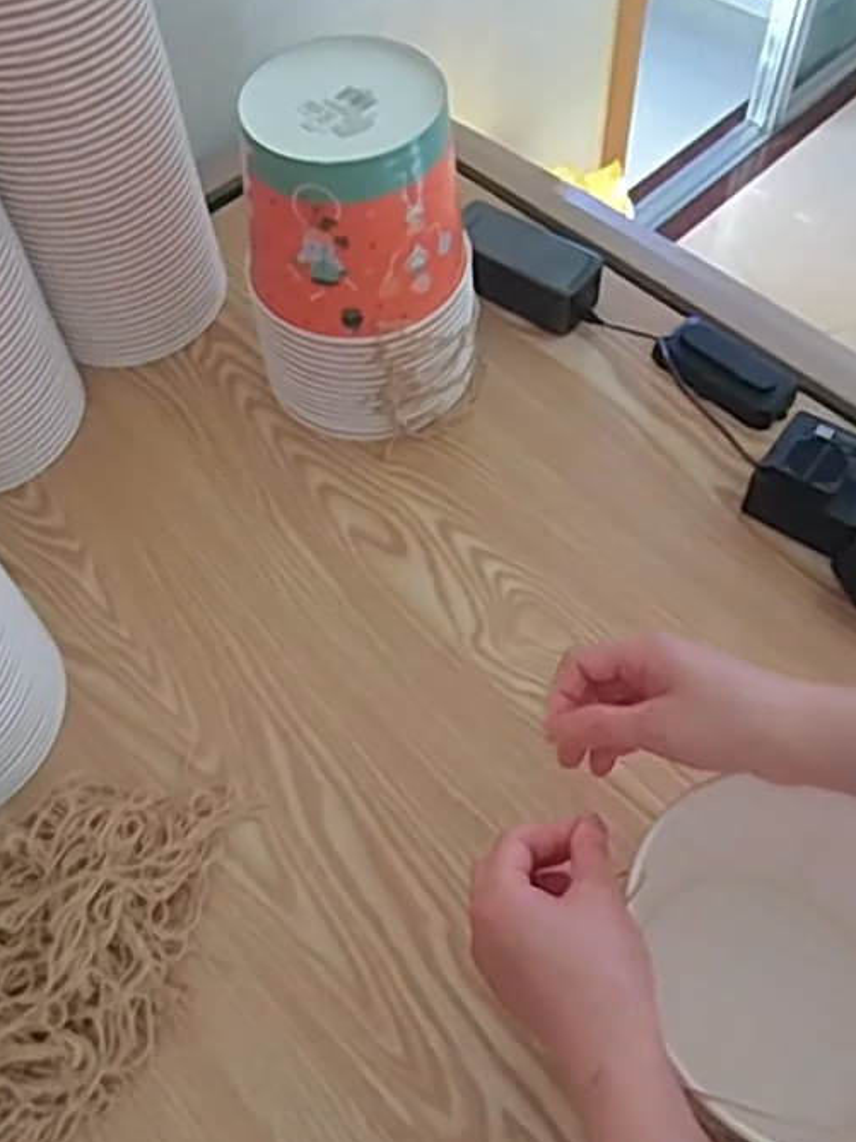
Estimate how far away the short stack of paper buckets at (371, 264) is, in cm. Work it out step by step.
Edge pixels: (334, 37), (381, 441)
Actual size ≈ 28.6 cm
Size in the image = sqrt((381 - 334)^2 + (441 - 37)^2) = 407 px
Focal length ≈ 1040 px
Distance from the camera = focal length * actual size / size in the image = 1040 * 28.6 / 407 = 73.1 cm
